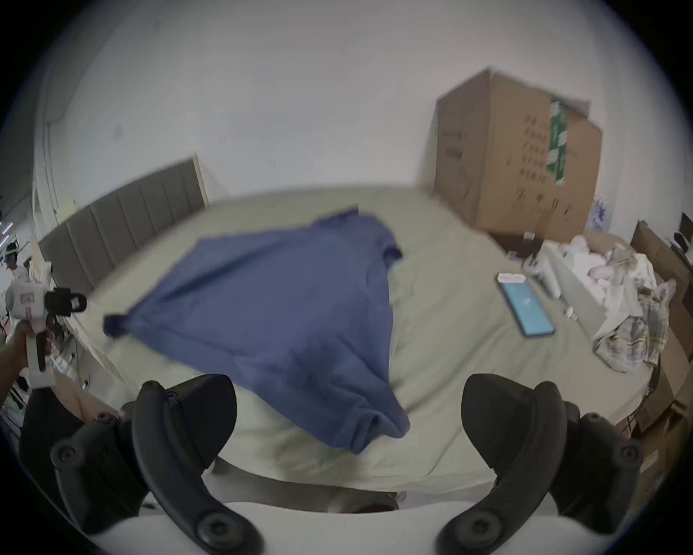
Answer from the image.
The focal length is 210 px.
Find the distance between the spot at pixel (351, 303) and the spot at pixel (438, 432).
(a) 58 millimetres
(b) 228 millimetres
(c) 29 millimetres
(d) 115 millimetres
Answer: b
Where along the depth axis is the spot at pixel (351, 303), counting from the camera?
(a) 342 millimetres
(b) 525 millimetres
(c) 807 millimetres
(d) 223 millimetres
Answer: a
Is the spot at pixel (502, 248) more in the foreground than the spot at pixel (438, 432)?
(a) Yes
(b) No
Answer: b
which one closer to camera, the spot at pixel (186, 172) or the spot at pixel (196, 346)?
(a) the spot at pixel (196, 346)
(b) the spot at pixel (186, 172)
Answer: a
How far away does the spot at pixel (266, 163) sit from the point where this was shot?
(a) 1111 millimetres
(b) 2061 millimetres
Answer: a
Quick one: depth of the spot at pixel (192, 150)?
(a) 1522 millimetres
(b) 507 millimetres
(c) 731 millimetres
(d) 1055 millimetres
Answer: d
